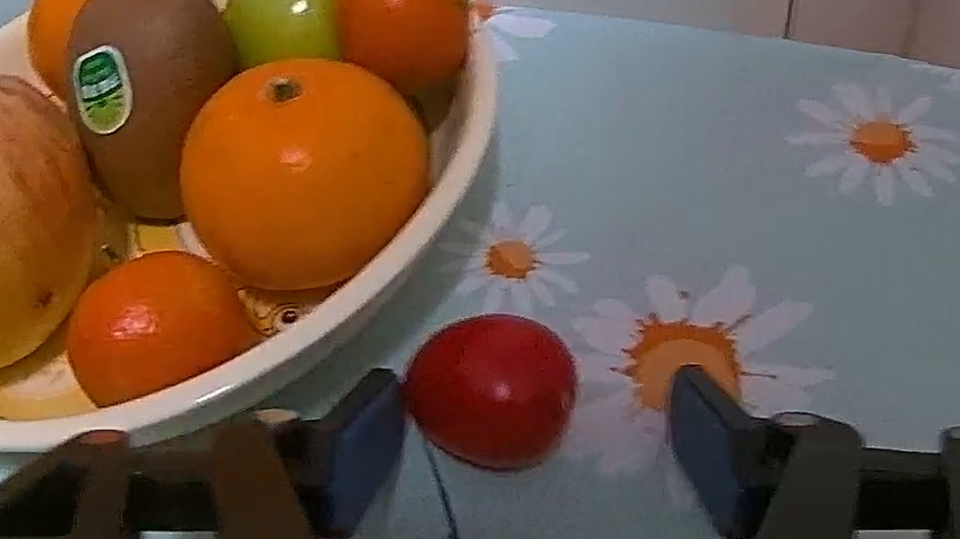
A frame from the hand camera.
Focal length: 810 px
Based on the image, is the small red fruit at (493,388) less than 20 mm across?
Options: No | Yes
No

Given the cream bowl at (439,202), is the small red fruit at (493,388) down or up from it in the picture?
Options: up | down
down

